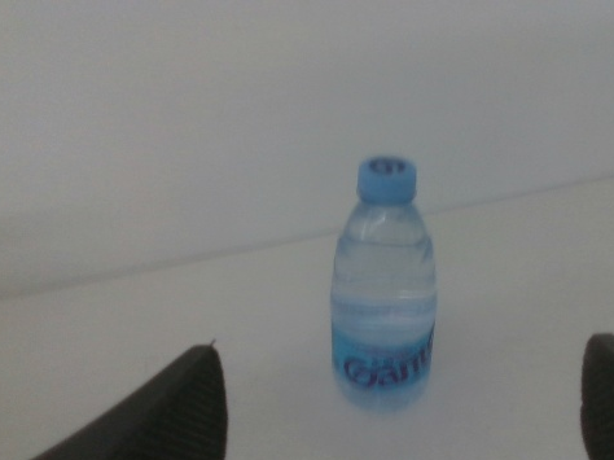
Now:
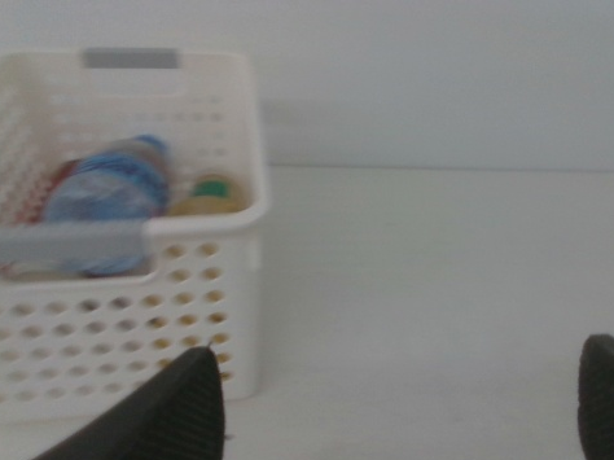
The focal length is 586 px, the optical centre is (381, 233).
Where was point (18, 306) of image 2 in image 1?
out of view
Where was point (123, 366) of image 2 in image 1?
out of view
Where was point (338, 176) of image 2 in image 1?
[90, 305]
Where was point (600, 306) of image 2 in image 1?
[439, 425]
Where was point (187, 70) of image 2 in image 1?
out of view
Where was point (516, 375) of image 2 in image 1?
out of view
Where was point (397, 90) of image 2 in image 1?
[144, 183]
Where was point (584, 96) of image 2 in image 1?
[379, 151]
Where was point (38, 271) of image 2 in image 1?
out of view
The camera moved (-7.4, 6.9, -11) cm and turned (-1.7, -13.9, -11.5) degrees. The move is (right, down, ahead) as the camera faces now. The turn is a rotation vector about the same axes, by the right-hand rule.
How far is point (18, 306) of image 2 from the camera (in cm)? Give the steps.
Match in image 1: out of view, so can't triangulate
Estimated depth ≈ 28.9 cm
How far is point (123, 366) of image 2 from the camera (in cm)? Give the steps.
Match in image 1: out of view, so can't triangulate
Estimated depth ≈ 31.8 cm
